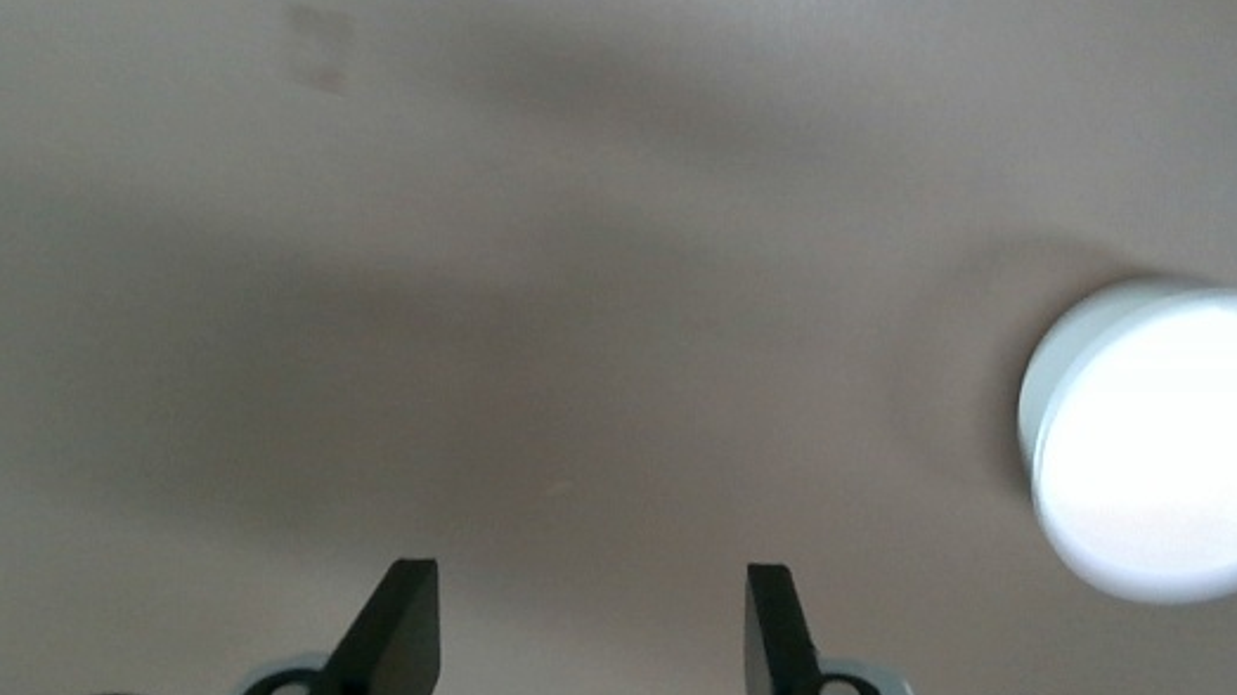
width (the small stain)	2.5 centimeters
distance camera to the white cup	34.6 centimeters
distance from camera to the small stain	33.2 centimeters
